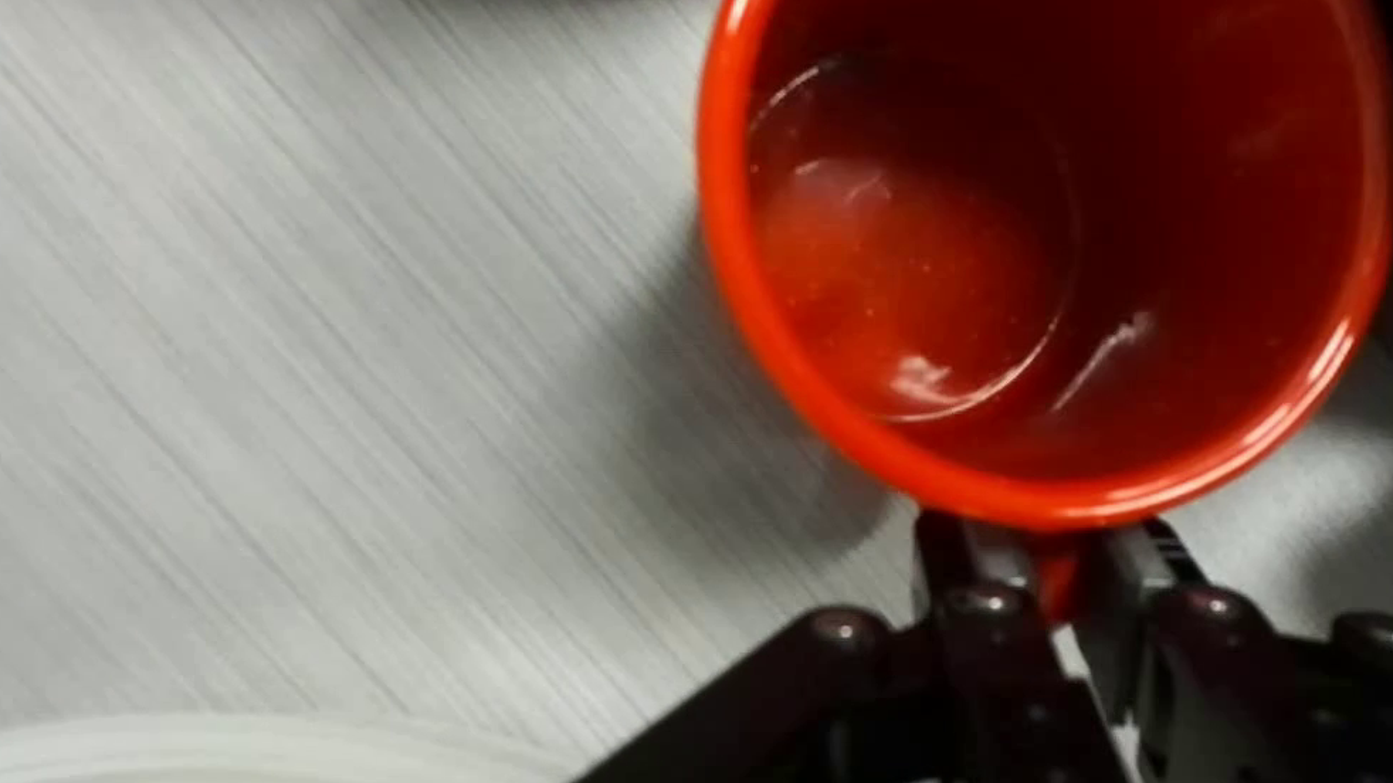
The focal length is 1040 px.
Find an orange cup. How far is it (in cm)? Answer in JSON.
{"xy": [1046, 134], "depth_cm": 20.9}
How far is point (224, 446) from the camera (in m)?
0.205
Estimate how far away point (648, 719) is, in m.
0.214
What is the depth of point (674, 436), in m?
0.212
